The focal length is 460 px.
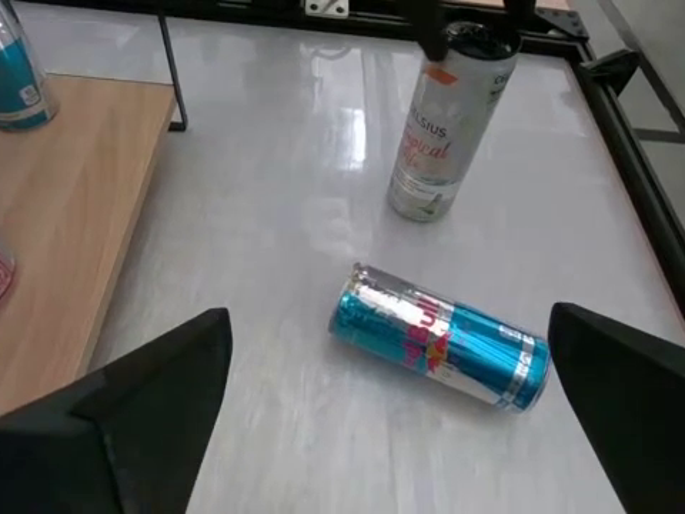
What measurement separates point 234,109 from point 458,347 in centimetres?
32.4

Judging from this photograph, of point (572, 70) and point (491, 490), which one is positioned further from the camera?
point (572, 70)

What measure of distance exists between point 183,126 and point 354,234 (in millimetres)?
199

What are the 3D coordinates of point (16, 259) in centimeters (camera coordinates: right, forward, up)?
(-19.7, 27.7, -0.1)

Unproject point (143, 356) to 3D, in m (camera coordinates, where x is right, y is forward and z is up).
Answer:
(-0.033, 0.077, -0.017)

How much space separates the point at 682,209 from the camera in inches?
67.67

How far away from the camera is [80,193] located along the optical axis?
1.035ft

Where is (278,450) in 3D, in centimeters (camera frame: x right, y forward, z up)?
(-4.0, 28.7, -12.1)

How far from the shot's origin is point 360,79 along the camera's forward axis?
50.9 cm

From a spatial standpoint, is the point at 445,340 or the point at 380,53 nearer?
the point at 445,340

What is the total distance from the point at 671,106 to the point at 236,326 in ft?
8.178

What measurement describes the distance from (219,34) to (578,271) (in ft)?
1.509

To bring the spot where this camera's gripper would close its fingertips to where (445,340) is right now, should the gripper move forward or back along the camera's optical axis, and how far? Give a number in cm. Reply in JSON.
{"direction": "forward", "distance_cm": 17.8}

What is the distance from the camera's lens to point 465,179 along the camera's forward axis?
0.438m

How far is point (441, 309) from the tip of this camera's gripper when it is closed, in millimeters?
197

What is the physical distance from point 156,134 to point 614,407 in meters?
0.359

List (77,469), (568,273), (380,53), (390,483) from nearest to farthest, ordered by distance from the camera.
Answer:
(77,469) → (390,483) → (568,273) → (380,53)

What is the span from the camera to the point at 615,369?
0.281 ft

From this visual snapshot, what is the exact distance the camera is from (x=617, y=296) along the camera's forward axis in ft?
1.243

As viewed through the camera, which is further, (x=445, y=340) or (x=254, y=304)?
(x=254, y=304)

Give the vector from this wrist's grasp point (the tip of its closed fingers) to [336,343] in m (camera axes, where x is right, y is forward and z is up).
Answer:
(-0.016, 0.222, -0.044)

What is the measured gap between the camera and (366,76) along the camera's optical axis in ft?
1.686

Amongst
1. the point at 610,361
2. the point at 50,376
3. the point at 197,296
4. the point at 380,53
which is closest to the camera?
the point at 610,361

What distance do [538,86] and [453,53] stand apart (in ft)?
1.052

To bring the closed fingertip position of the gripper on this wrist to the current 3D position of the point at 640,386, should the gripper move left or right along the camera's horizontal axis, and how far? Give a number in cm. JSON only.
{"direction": "right", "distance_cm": 4.1}

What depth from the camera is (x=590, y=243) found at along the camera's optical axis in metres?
0.408

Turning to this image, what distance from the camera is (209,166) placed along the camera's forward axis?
1.362 feet
